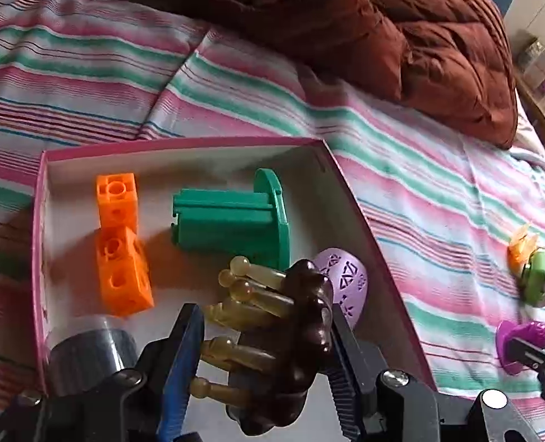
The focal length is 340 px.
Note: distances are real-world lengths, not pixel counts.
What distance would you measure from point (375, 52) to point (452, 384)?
1.051 feet

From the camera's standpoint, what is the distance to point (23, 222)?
0.166 metres

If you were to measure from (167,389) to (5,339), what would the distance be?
130 mm

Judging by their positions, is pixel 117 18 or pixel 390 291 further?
pixel 117 18

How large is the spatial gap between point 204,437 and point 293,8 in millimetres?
361

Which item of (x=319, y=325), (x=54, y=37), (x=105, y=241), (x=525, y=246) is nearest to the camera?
(x=319, y=325)

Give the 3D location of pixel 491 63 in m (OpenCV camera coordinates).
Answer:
(0.372, -0.264, 0.448)

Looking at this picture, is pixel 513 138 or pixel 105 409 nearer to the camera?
pixel 105 409

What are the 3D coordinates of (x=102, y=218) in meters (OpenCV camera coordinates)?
(-0.082, -0.001, 0.151)

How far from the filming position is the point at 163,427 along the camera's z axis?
63 millimetres

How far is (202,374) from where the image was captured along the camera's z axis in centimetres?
15.7

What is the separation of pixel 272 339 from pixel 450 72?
0.416m

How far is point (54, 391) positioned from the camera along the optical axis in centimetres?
10.3

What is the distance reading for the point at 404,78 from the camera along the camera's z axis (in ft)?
1.170

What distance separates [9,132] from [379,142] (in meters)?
0.321

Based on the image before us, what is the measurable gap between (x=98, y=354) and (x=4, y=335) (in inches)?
3.03

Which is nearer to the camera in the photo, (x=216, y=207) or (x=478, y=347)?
(x=216, y=207)

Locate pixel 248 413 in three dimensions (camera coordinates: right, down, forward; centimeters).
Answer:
(-0.7, 5.8, 9.2)

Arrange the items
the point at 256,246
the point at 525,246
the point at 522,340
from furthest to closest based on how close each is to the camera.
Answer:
the point at 525,246
the point at 522,340
the point at 256,246

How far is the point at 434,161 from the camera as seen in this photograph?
349 millimetres

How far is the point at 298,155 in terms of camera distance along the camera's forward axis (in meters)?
0.240

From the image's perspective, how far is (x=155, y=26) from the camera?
0.985 ft

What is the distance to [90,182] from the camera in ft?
0.609
